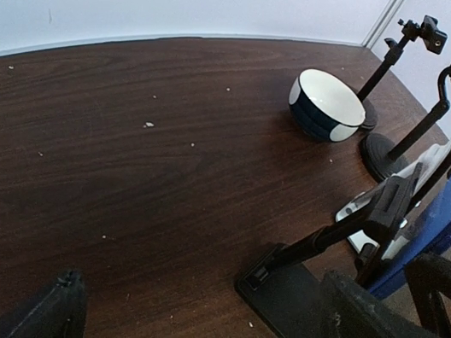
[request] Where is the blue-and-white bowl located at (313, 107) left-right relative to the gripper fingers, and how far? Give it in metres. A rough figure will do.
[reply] Right: 0.14 m
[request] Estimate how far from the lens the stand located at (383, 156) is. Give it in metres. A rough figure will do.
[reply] 0.40 m
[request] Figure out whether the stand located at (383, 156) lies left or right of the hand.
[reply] Right
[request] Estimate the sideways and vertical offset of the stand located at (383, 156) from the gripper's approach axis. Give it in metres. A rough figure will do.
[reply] Right: 0.29 m, then down: 0.10 m
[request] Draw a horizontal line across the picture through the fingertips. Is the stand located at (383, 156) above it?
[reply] Yes
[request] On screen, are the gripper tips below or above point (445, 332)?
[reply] Above
